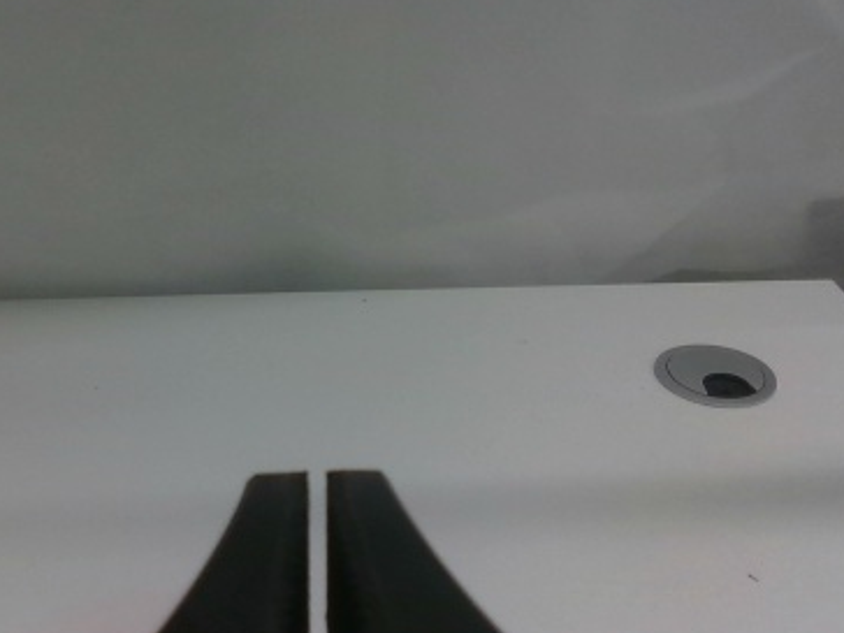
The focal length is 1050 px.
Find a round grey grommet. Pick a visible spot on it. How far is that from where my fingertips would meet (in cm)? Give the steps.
Where the fingertips would meet: pixel (332, 557), depth ≈ 11.9 cm
Round grey grommet: pixel (708, 374), depth ≈ 51.0 cm
Forward = object depth − fingertip depth = 51.0 − 11.9 = 39.1 cm
Right of the fingertips ≈ 20.6 cm
Down from the fingertips ≈ 1.6 cm
Straight-line distance = √(forward² + right² + down²) = √(39.1² + 20.6² + 1.6²) = 44.2 cm
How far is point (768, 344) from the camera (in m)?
0.538
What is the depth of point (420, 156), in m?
0.589
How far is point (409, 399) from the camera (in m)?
0.501
